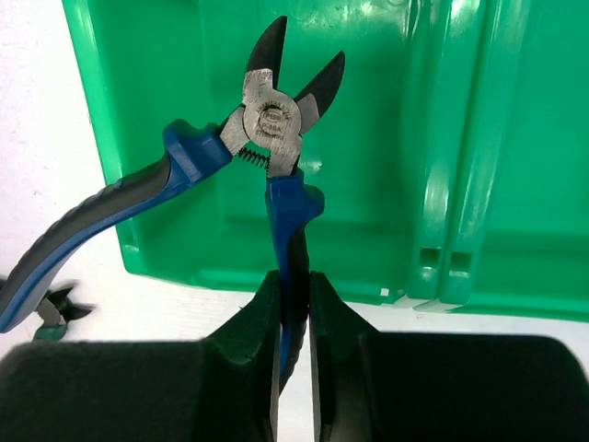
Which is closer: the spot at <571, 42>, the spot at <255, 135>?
the spot at <255, 135>
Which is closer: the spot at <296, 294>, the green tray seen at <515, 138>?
the spot at <296, 294>
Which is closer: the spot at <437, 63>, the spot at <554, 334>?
the spot at <437, 63>
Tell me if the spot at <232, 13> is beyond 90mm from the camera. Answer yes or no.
yes
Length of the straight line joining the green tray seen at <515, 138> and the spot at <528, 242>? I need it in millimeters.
55mm
